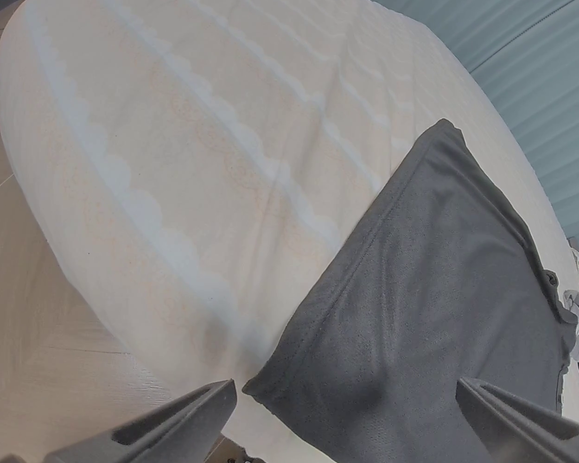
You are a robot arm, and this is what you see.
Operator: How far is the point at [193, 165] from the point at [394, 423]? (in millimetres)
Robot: 194 mm.
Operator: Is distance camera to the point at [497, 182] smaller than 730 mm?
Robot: Yes.
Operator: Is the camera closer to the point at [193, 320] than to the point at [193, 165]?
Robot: Yes.
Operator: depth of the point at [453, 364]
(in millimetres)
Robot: 139 mm.
